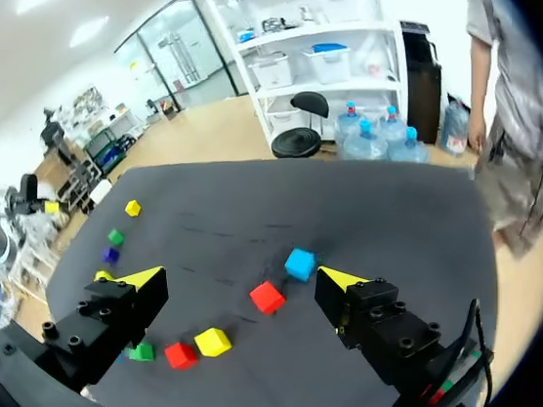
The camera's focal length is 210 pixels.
What's the camera depth reading for the green cube at (142, 352)?
(a) 205 mm (b) 298 mm
a

How much distance separates the camera from the surface at (252, 176)?
(a) 459 mm (b) 277 mm
a

Relative to the camera, is the surface at (130, 95) nearer than the surface at (81, 133)?
(a) Yes (b) No
b

I'm trying to tell which is farther from the camera, the surface at (143, 283) or the surface at (196, 113).
(a) the surface at (196, 113) (b) the surface at (143, 283)
a

Could you check if the surface at (360, 168) is closer to the camera than 200 mm?
(a) Yes (b) No
b

Quick check: how far is the surface at (143, 283) from the green cube at (142, 352)?
(a) 132 mm (b) 267 mm
b

What's the 3D distance the surface at (81, 133) to the surface at (130, 95)?
(a) 885 mm (b) 1510 mm
b

